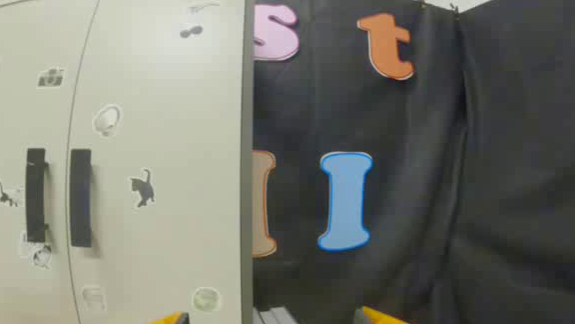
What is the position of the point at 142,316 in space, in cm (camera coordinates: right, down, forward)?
(-21.2, 25.5, 38.1)

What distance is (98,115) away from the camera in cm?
39.0

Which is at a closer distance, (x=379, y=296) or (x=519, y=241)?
(x=519, y=241)

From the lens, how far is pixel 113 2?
1.344 ft

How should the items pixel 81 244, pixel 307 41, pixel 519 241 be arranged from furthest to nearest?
1. pixel 307 41
2. pixel 519 241
3. pixel 81 244

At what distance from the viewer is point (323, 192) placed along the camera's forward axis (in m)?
0.878

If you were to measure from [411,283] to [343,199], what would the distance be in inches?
15.80

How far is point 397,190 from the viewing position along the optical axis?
894 mm

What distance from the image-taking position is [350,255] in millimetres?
888

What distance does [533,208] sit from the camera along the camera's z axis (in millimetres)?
645

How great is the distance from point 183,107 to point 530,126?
2.772 feet

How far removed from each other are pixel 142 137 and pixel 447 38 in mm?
1013

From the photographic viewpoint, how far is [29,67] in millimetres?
364

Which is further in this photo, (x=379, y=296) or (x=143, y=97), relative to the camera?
(x=379, y=296)

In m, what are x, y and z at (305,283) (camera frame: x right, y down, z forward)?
(0.058, 0.402, 0.872)

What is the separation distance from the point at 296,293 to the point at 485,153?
0.734 m

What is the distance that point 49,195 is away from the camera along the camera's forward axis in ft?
1.182

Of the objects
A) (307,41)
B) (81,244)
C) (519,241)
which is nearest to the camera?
(81,244)

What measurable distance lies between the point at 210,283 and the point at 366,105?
2.316 ft

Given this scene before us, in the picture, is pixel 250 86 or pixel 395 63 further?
pixel 395 63

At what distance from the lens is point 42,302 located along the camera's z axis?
338mm

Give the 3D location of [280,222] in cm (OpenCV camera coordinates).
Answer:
(-2.0, 18.9, 86.5)

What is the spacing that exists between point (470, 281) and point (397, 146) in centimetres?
52.1
